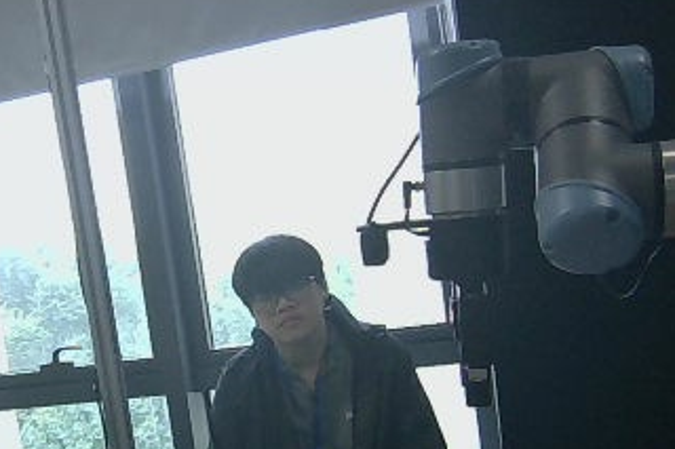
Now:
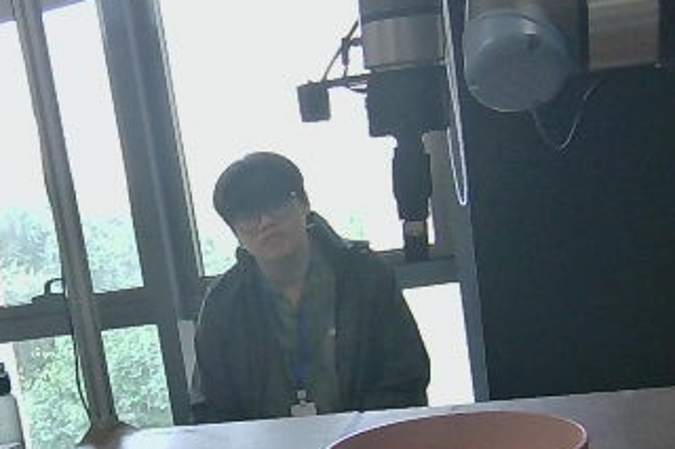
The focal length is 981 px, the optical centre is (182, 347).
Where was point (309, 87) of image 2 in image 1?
[370, 229]
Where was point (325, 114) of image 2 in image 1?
[385, 256]
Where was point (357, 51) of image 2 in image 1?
[419, 196]
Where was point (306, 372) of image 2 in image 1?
out of view
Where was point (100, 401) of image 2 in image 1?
out of view
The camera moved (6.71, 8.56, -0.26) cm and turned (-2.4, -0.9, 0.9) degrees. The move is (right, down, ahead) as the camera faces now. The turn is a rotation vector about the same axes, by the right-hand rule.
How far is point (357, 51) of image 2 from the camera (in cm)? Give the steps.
In image 1: (419, 196)
Lens distortion: small
Without the rotation = (419, 196) rotated by (2.4, 0.9, -0.9) degrees = (434, 149)
Shift in y = 149 - 51 = 98 px
Pixels from centre = 149 - 347 = -198 px
Depth = (focal length * move down - pixels from centre * move ahead) / shift = (981 * 8.56 - (-198) * (-0.26)) / 98 = (8397.36 - 51.48) / 98 = 8345.88 / 98 = 85.2 cm
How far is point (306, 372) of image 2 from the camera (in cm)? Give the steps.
In image 1: out of view, so can't triangulate
Estimated depth ≈ 208.8 cm
